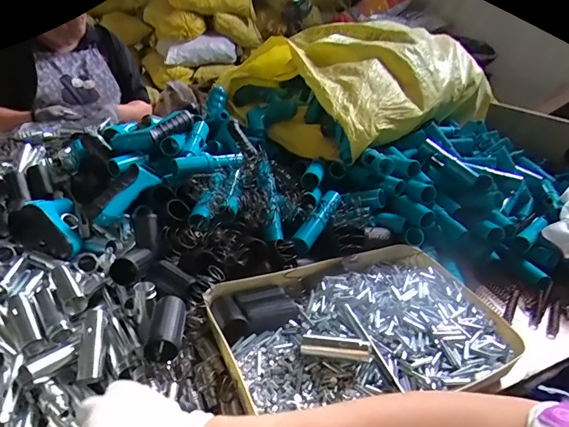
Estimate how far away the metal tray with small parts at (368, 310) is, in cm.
44.7
